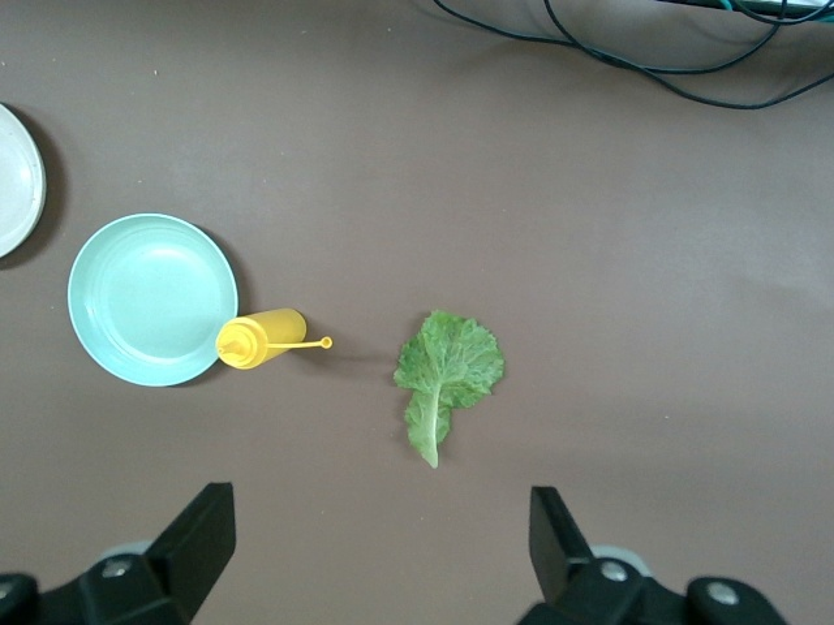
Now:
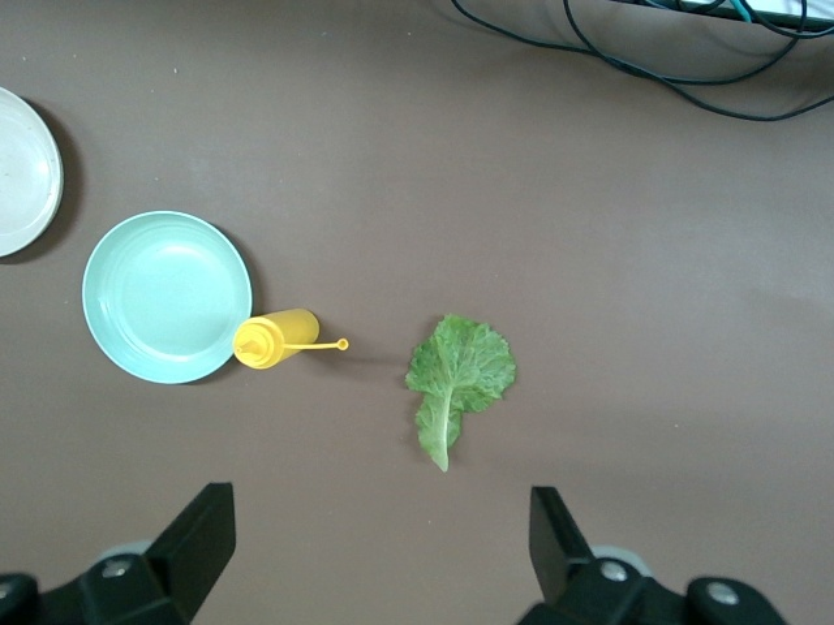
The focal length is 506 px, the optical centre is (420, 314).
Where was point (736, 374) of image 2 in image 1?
[726, 364]
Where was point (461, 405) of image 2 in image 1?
[450, 401]
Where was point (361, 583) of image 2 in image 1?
[355, 582]
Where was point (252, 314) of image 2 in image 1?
[238, 314]
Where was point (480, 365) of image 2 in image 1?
[468, 360]
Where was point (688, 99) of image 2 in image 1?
[670, 89]
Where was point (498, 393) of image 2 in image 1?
[487, 389]
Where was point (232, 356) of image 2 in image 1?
[218, 357]
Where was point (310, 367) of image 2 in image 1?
[298, 367]
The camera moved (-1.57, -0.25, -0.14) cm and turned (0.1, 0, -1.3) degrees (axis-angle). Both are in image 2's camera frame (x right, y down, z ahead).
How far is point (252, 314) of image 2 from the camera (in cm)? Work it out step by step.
Match in image 1: (238, 314)
Lens distortion: small
With the camera's turn undone = (238, 314) rotated by (-0.1, 0, 1.3) degrees = (238, 311)
Parallax in x = 238 - 252 = -14 px
Pixels from centre = 238 - 420 = -182 px
Depth = (focal length * move right - pixels from centre * move ahead) / parallax = (506 * (-1.57) - (-182) * (-0.14)) / (-14) = (-794.42 - 25.48) / (-14) = -819.9 / (-14) = 58.6 cm
